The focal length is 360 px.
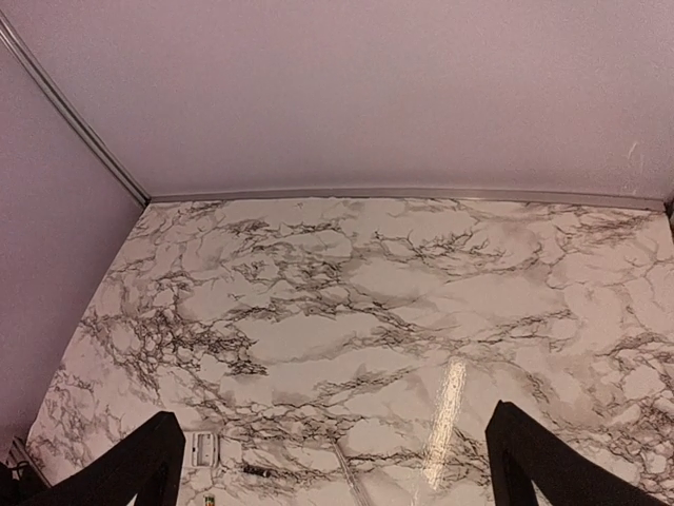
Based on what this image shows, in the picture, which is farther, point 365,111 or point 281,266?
point 281,266

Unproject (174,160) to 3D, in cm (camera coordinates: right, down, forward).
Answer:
(-34.9, -20.2, 75.4)

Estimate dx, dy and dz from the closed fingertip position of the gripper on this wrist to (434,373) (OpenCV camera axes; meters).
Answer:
(0.122, 0.094, 0.306)

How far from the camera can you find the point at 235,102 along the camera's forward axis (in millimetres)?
564

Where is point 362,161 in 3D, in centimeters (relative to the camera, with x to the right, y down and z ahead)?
(5.6, -14.6, 58.8)

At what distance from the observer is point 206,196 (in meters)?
0.791

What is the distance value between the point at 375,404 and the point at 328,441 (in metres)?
0.073

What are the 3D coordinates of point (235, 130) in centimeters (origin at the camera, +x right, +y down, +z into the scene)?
(-16.9, -21.7, 61.9)

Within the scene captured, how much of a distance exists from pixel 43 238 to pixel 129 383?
435 millimetres

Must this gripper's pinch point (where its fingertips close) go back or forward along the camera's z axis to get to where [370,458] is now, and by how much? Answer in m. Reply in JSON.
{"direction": "forward", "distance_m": 0.271}

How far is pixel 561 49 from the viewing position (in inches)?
12.57

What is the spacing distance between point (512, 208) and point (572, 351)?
0.232m

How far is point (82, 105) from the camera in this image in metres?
0.678

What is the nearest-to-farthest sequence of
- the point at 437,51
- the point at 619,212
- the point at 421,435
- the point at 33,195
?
the point at 421,435, the point at 437,51, the point at 619,212, the point at 33,195

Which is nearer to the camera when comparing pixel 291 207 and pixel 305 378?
pixel 305 378

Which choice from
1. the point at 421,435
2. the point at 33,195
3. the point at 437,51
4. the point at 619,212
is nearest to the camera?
the point at 421,435

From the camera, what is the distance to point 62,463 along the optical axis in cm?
48.3

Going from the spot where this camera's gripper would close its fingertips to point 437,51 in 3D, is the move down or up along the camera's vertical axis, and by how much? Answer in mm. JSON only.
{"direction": "up", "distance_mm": 296}

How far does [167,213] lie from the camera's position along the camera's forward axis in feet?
2.661

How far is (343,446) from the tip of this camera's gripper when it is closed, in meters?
0.340

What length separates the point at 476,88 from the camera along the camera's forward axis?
0.411 m

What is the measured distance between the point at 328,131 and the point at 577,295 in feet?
1.435

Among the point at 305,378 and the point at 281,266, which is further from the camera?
the point at 281,266

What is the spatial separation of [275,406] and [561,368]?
0.358 metres

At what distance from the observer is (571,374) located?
0.334 metres

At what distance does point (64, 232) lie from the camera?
73.1 centimetres

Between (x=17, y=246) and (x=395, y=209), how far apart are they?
2.682 feet
